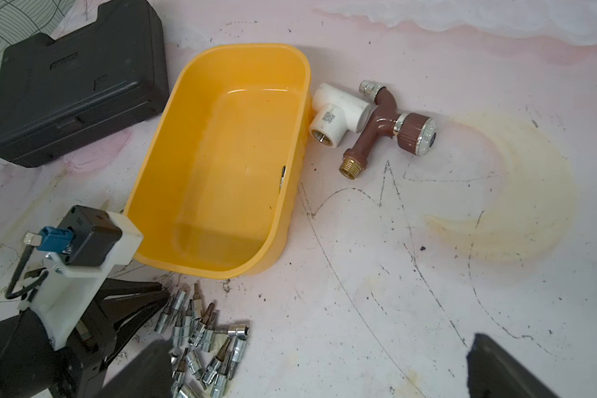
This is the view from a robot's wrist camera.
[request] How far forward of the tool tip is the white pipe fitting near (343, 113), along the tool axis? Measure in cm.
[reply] 27
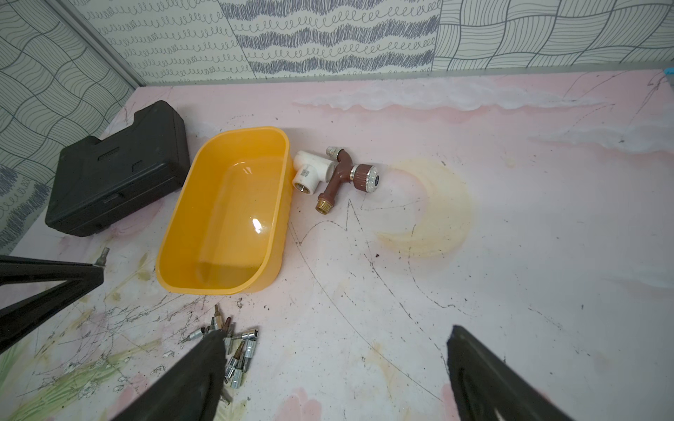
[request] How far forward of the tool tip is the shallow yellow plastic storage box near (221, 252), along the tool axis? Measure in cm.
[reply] 24
